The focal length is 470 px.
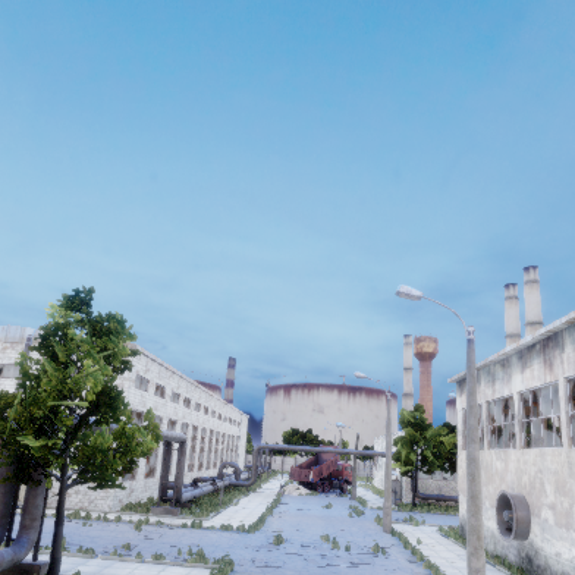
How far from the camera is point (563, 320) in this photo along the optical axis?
17.4m

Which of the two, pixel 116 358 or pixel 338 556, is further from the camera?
pixel 338 556

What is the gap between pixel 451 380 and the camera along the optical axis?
30.6 meters

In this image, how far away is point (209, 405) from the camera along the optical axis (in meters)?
57.1

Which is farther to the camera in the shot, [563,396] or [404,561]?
[404,561]

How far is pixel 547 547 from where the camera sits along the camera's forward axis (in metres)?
17.4

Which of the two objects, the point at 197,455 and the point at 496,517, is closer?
the point at 496,517

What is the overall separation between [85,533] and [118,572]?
7.89 metres

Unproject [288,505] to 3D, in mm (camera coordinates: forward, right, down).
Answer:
(39844, 47, 19712)

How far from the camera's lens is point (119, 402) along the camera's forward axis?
15028 millimetres

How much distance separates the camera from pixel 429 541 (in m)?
26.0

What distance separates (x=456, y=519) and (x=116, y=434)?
3415 centimetres

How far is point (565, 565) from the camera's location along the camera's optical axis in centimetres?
1609

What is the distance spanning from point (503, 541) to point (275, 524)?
13760mm

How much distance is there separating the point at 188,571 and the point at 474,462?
11011 mm

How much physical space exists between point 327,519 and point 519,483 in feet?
53.5

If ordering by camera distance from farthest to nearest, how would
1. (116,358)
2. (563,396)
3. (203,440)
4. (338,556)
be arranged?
(203,440) → (338,556) → (563,396) → (116,358)

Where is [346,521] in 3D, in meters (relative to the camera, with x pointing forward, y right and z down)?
(32.19, 4.30, 17.13)

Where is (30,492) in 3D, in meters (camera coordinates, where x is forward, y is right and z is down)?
(13.82, -8.06, 6.46)

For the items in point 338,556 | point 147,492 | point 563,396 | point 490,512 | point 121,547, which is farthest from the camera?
point 147,492

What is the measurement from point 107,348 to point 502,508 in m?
18.8

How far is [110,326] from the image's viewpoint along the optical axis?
15.1 metres

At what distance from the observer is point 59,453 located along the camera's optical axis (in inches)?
506
